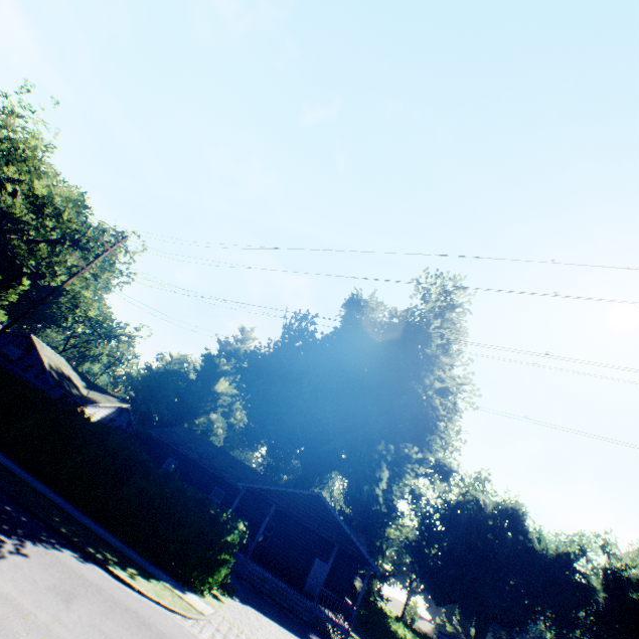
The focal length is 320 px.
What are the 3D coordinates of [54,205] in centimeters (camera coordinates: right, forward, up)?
(-3374, 4130, 1436)

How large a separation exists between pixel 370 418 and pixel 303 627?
44.1 feet

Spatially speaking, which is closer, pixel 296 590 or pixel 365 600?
pixel 296 590

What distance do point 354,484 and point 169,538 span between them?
17.6 m

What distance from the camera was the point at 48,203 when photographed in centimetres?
4083

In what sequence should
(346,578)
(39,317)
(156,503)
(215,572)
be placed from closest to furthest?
(215,572), (156,503), (346,578), (39,317)

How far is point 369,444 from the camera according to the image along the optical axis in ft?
89.8

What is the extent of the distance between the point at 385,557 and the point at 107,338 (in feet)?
177

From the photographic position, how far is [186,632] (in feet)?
30.9

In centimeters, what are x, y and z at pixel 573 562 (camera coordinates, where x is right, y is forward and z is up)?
(3099, 3903, -2973)

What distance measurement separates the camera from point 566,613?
3919cm

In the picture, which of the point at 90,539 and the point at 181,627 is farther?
the point at 90,539

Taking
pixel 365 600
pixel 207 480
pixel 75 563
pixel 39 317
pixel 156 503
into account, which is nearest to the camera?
pixel 75 563

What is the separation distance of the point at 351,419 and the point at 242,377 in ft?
46.7

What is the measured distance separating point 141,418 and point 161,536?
32.2 m

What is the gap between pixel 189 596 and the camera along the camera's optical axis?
1201 centimetres

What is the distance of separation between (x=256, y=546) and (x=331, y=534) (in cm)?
748

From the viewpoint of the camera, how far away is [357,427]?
89.0 ft

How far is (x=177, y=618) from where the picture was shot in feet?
32.5

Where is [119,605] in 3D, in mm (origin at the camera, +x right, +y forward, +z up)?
(-5367, 8623, -7709)

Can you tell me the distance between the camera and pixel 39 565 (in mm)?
8151

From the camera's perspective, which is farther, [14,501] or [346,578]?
[346,578]

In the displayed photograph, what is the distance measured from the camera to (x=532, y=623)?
152 ft
